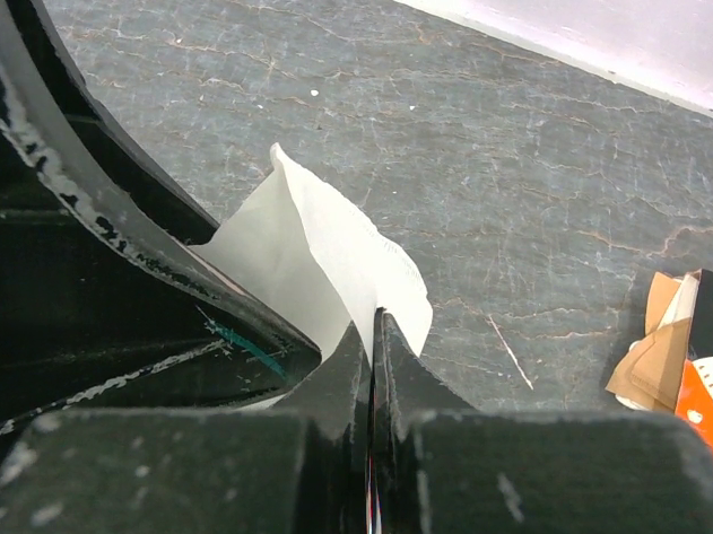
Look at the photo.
Operator: the paper located at (316, 250) less than 2cm from the end effector fingertips
Robot: No
